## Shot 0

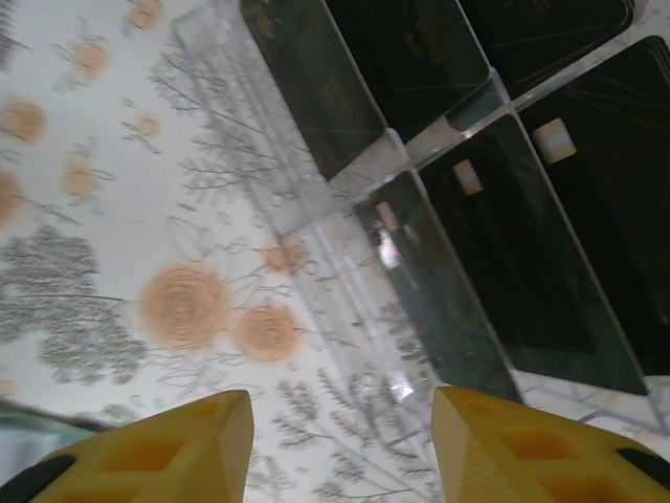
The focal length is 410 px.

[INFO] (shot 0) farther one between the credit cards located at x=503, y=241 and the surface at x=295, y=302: the surface at x=295, y=302
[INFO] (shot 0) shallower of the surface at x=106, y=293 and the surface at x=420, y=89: the surface at x=420, y=89
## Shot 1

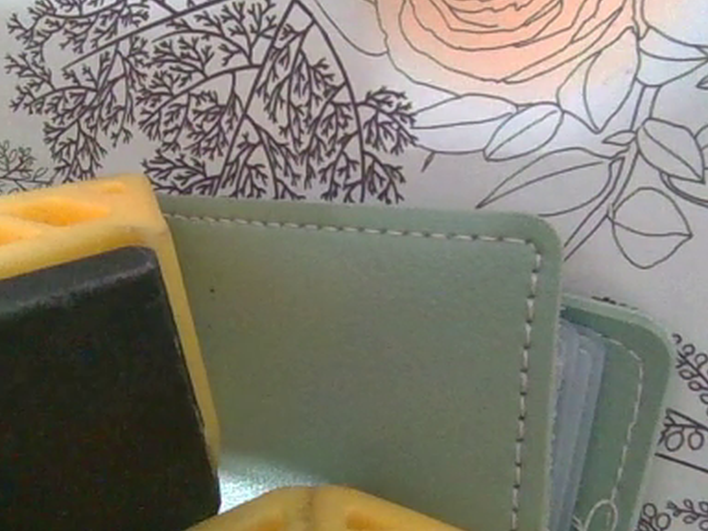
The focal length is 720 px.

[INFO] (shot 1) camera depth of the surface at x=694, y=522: 95 millimeters
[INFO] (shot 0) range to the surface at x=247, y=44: 198 millimeters
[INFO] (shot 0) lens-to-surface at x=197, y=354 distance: 196 millimeters
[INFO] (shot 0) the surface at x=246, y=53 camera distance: 198 millimeters
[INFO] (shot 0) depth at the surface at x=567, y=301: 123 millimeters
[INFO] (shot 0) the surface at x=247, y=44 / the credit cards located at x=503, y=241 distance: 153 millimeters
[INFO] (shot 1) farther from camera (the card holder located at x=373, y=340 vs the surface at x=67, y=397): the card holder located at x=373, y=340
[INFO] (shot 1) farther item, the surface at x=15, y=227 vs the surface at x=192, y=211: the surface at x=192, y=211
